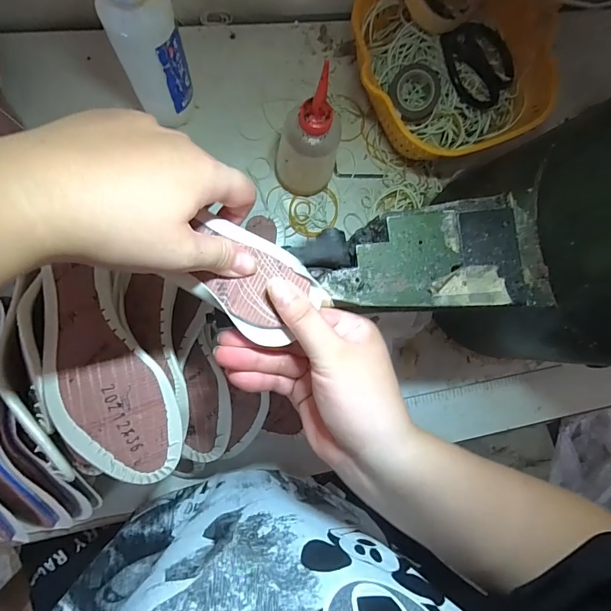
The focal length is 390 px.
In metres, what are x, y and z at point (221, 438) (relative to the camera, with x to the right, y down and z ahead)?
(-0.079, 0.125, 0.365)

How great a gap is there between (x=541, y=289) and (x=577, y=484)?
1.33m

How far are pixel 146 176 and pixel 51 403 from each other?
0.640 ft

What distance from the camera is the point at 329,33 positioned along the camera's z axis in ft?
1.50

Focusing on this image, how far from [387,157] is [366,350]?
310mm

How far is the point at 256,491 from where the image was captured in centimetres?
33.7

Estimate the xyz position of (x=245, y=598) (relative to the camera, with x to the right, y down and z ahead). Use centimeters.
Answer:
(-3.3, 15.8, 20.9)

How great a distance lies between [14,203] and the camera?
14.3 cm

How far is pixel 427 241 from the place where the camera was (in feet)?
0.91

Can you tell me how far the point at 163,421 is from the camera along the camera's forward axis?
0.974 ft

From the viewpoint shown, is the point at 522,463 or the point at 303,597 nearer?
the point at 303,597

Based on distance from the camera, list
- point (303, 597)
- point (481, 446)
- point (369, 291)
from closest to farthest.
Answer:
1. point (303, 597)
2. point (369, 291)
3. point (481, 446)

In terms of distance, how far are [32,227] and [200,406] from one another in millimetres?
242

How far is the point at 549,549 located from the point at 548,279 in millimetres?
179

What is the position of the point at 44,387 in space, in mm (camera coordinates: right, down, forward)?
(-186, 59, 277)

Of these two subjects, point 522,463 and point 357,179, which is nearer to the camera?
point 357,179

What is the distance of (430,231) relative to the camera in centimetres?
27.8

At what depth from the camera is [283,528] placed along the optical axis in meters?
0.27

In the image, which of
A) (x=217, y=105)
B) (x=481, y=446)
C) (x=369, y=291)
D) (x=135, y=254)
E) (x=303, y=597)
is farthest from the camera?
(x=481, y=446)

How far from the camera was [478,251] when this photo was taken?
0.918ft

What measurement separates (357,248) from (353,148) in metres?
0.24

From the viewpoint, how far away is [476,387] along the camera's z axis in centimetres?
47.5

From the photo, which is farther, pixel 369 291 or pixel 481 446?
pixel 481 446
